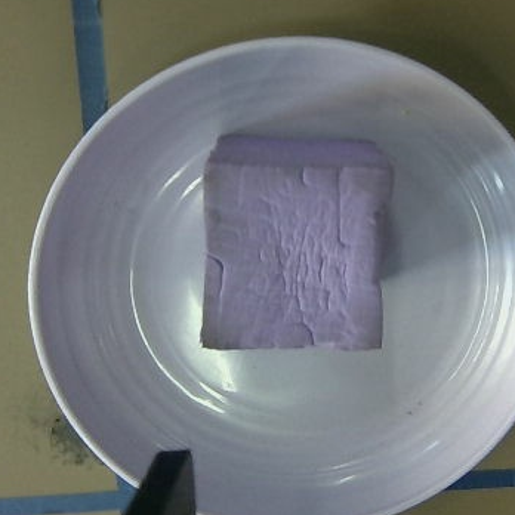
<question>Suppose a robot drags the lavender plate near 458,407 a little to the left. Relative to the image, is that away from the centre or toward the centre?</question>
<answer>Toward the centre.</answer>
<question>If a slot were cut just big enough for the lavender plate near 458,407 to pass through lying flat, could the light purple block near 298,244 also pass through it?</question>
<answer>Yes.</answer>
